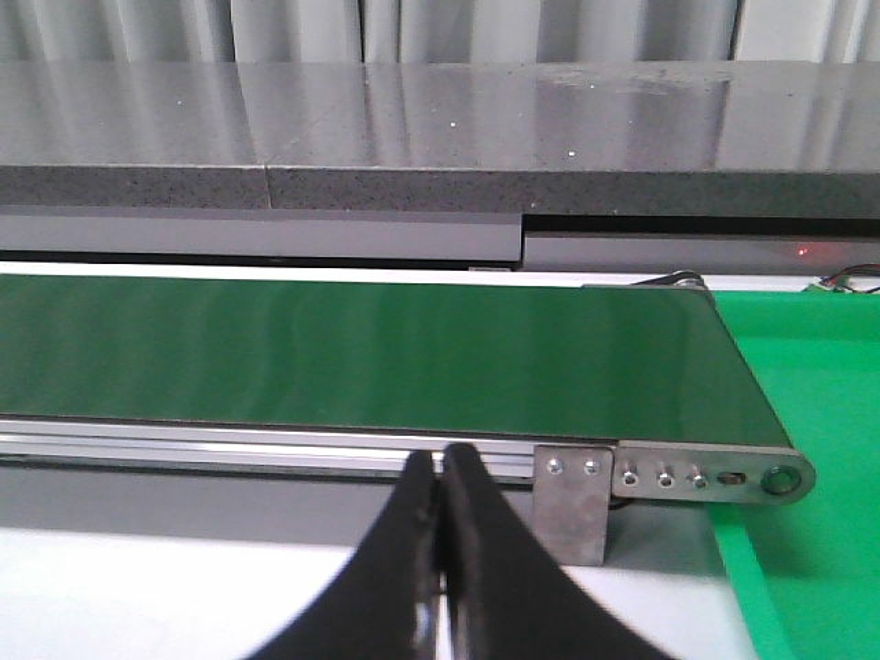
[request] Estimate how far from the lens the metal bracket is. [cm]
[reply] 29.6 centimeters
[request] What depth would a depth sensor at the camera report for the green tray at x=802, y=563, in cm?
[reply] 31.4 centimeters
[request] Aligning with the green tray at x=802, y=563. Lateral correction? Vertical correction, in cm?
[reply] right by 16.4 centimeters, down by 14.7 centimeters
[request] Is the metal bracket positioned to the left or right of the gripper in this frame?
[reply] right
